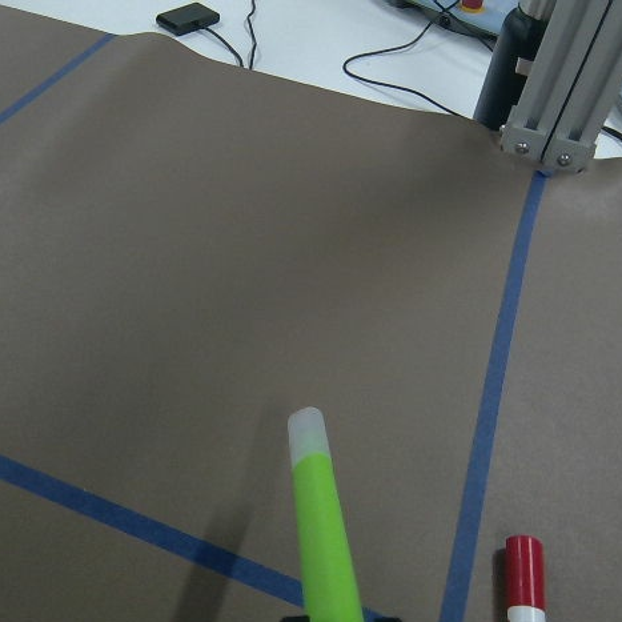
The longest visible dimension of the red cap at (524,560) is 2.9cm.
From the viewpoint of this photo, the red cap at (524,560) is 26.7cm away.
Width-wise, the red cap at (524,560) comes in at 1.6cm.
